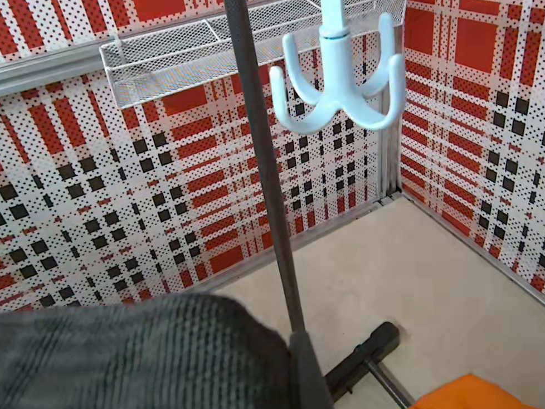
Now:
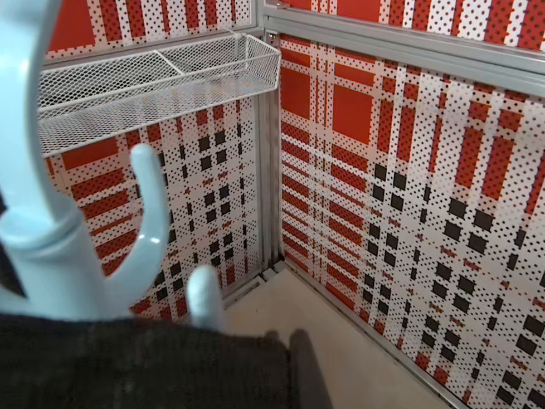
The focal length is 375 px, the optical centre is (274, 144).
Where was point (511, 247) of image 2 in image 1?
out of view
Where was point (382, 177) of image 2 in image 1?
[504, 104]
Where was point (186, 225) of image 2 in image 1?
[317, 149]
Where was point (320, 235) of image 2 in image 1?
[438, 166]
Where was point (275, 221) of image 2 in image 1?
[393, 155]
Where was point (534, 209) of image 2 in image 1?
out of view
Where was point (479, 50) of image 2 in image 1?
out of view
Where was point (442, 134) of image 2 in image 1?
out of view
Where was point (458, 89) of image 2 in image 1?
out of view
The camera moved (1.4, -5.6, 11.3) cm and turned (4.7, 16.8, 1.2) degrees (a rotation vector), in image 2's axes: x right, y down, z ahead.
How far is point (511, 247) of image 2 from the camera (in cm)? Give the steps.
Match in image 1: out of view, so can't triangulate
Estimated depth ≈ 42.7 cm
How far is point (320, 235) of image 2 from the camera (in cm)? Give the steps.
Match in image 1: (438, 166)
Lens distortion: small, but non-square pixels can throw off triangulation
Estimated depth ≈ 68.6 cm
